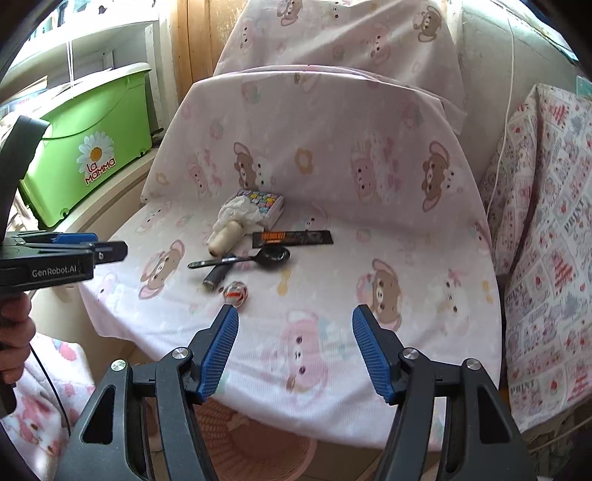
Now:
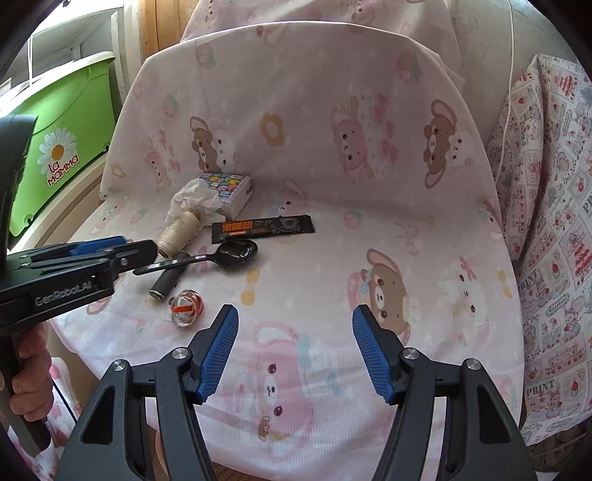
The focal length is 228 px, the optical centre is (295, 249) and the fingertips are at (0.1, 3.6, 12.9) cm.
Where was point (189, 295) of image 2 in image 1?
[237, 285]
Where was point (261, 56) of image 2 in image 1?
[297, 99]
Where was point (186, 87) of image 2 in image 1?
[232, 116]
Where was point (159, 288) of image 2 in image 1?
[211, 279]
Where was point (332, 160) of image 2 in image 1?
[349, 187]
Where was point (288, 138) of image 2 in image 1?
[315, 168]
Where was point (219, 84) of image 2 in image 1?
[262, 118]
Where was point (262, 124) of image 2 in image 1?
[296, 156]
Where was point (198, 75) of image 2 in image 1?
[243, 108]
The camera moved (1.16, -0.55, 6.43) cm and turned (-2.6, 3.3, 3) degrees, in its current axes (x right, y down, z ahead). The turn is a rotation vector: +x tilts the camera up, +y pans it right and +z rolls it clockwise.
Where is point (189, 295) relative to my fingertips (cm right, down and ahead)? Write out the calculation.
Match in image 1: (237, 285)
Lens distortion: too large to triangulate
Estimated depth: about 15.6 cm
Right of the camera: about -8.0 cm
Down from the camera: about 3.4 cm
Offset = (right, down, depth) - fingertips = (-8.0, 3.4, 15.6) - (0.1, 3.6, 12.9) = (-8.1, -0.2, 2.7) cm
Would the fingertips close on that exact spot? no
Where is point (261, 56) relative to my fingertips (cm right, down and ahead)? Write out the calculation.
Match in image 1: (297, 99)
Lens distortion: too large to triangulate
Estimated depth: about 15.0 cm
Right of the camera: about -3.1 cm
Down from the camera: about -17.7 cm
Offset = (right, down, depth) - fingertips = (-3.1, -17.7, 15.0) - (0.1, 3.6, 12.9) = (-3.2, -21.3, 2.1) cm
Would the fingertips close on that exact spot? no
